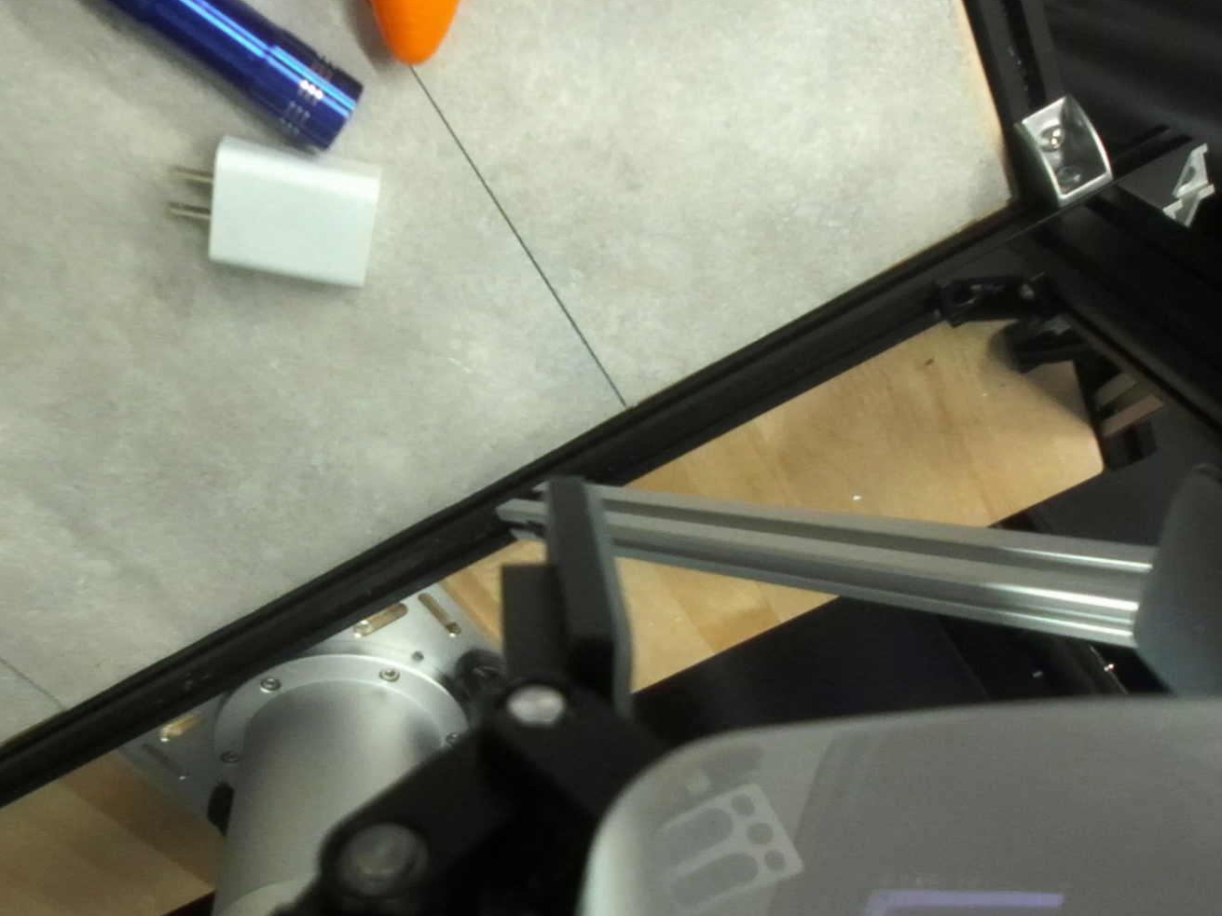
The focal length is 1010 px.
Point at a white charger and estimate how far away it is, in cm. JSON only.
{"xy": [288, 214], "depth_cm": 32.5}
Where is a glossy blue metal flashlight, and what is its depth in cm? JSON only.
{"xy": [319, 78], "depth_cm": 30.8}
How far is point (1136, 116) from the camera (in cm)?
35.1
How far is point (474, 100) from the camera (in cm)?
33.3
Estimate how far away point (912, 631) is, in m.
0.559
